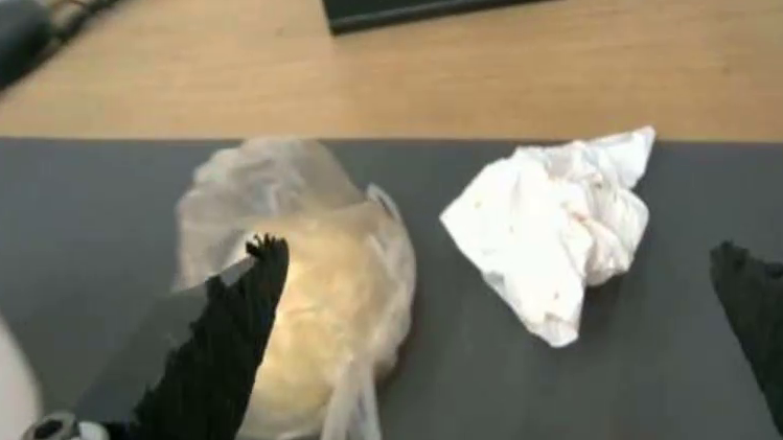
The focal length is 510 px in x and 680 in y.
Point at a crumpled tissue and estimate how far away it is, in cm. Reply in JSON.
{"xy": [561, 231], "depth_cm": 21.2}
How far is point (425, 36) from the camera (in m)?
0.397
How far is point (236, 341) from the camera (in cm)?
9.7
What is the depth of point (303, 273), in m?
0.191
